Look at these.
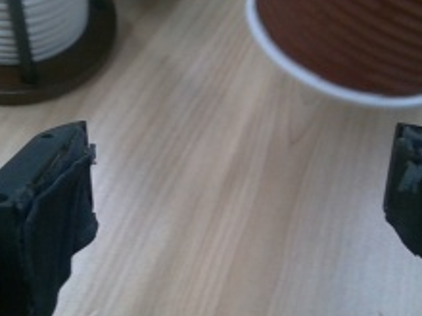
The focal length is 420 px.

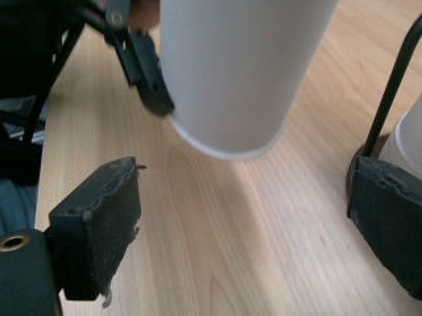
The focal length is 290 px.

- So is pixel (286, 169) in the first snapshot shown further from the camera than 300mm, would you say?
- Nope.
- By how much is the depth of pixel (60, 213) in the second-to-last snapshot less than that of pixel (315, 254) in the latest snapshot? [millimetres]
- 115mm.
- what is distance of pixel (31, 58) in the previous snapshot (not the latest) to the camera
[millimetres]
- Around 187mm.
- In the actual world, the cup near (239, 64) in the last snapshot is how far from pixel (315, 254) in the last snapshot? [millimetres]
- Around 147mm.
